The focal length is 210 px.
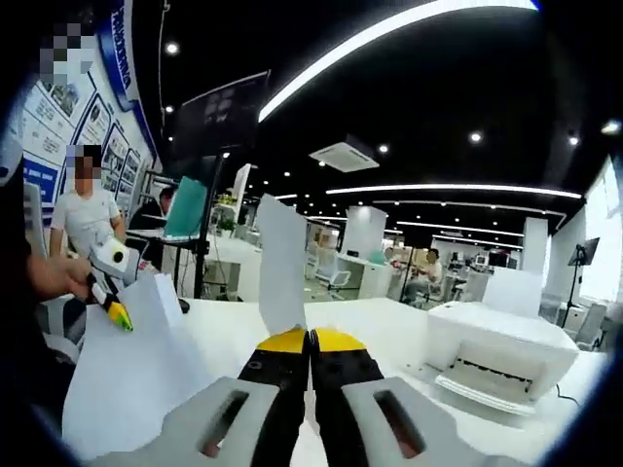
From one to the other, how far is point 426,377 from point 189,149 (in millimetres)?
1186

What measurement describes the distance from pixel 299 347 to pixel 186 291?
1.895 m

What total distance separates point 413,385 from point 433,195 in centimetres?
532.2

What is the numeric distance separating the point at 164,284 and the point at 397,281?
414.4cm

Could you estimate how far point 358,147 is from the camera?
116.69 inches

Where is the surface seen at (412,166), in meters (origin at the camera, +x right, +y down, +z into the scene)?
(1.999, -1.370, 3.518)

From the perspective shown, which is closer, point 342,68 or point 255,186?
point 342,68

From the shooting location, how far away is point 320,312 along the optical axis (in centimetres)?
69.4

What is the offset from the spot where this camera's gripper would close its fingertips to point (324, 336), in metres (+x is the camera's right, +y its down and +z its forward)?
(-0.004, -0.004, -0.031)

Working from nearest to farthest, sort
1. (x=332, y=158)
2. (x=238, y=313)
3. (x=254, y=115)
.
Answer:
(x=238, y=313) → (x=254, y=115) → (x=332, y=158)

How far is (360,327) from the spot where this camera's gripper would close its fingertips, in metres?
0.563

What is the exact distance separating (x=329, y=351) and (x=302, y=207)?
5622mm

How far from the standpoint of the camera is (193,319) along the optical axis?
0.417 metres

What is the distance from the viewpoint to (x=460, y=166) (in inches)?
111.68

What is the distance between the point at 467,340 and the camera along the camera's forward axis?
0.928 ft

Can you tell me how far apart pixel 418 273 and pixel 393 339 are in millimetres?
3860

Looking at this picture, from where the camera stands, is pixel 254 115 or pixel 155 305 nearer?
pixel 155 305

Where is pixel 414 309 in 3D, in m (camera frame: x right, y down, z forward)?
(0.527, 0.374, 0.902)

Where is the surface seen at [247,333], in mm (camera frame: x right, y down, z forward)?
(-152, 234, 441)

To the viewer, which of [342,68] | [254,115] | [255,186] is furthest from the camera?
[255,186]

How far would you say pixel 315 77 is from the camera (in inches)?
63.00

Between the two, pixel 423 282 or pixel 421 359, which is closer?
pixel 421 359

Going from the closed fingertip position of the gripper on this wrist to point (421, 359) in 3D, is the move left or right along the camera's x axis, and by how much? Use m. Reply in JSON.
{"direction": "right", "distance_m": 0.277}

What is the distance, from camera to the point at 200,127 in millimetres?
738

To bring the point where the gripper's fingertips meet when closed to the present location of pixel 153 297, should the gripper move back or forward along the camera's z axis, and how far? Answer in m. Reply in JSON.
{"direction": "forward", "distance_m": 0.092}

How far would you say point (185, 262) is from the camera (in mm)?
1557

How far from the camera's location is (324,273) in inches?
138.12
